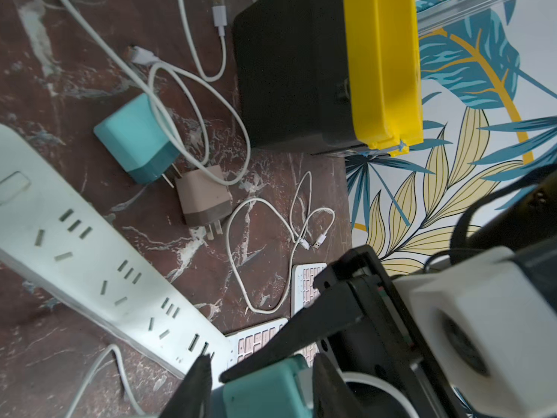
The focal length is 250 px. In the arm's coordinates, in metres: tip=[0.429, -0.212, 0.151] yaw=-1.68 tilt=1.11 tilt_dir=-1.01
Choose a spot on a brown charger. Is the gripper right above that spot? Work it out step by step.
Brown charger: pixel (201, 200)
Where the gripper would land: (260, 363)
Error right in the image ≈ 0.065 m (as if seen from straight overhead; perspective puts the point's pixel left of the landing spot)
Error up in the image ≈ 0.081 m
Image right, in the arm's axes = (cos(yaw), sin(yaw)) = (cos(-1.68), sin(-1.68)) = (-0.109, -0.994)
Image up, in the arm's axes = (-sin(yaw), cos(yaw)) = (0.994, -0.109)
Move = error right × image right + error up × image up = 0.065 × (-0.109, -0.994) + 0.081 × (0.994, -0.109) = (0.073, -0.073) m
New position = tip + move = (0.429, -0.212) + (0.073, -0.073) = (0.502, -0.285) m
Length of the move = √(0.073² + (-0.073)²) = 0.103 m
Lined up (within 0.02 m)? 0.103 ≥ 0.02, so no
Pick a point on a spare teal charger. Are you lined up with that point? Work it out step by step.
Spare teal charger: pixel (135, 141)
Where the gripper would land: (260, 363)
Error right in the image ≈ 0.005 m (as if seen from straight overhead; perspective puts the point's pixel left of the landing spot)
Error up in the image ≈ 0.108 m
Image right, in the arm's axes = (cos(yaw), sin(yaw)) = (cos(-1.68), sin(-1.68)) = (-0.109, -0.994)
Image up, in the arm's axes = (-sin(yaw), cos(yaw)) = (0.994, -0.109)
Move = error right × image right + error up × image up = 0.005 × (-0.109, -0.994) + 0.108 × (0.994, -0.109) = (0.107, -0.017) m
New position = tip + move = (0.429, -0.212) + (0.107, -0.017) = (0.536, -0.229) m
Length of the move = √(0.107² + (-0.017)²) = 0.108 m
Lined up (within 0.02 m)? 0.108 ≥ 0.02, so no
